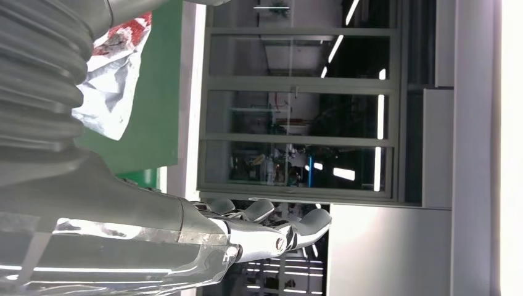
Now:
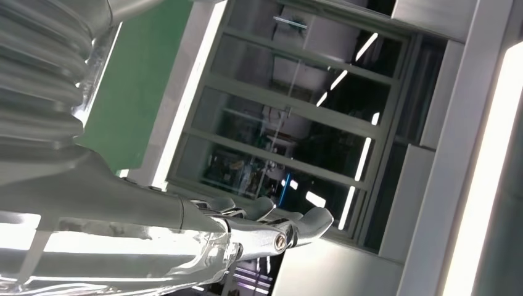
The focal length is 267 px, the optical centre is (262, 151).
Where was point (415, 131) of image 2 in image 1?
[427, 74]
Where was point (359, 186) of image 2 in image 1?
[384, 144]
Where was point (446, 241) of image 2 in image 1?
[490, 174]
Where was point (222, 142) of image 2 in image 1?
[238, 138]
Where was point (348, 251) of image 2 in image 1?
[391, 210]
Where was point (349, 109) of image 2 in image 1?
[353, 72]
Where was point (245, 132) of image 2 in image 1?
[258, 127]
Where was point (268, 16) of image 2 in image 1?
[248, 8]
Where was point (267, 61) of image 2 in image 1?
[260, 52]
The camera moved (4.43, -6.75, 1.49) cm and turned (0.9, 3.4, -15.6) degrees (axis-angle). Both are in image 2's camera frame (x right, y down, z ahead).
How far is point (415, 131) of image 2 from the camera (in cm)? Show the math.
In image 1: (427, 74)
Lens distortion: small
Without the rotation = (427, 74) rotated by (-0.9, -3.4, 15.6) degrees = (419, 124)
Parallax in y = 124 - 131 = -7 px, too small to triangulate
Estimated depth ~ 260.6 cm
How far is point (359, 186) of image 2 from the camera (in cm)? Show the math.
In image 1: (384, 144)
Lens distortion: small
Without the rotation = (384, 144) rotated by (-0.9, -3.4, 15.6) degrees = (362, 178)
Parallax in y = 178 - 186 = -8 px, too small to triangulate
Estimated depth ~ 255.7 cm
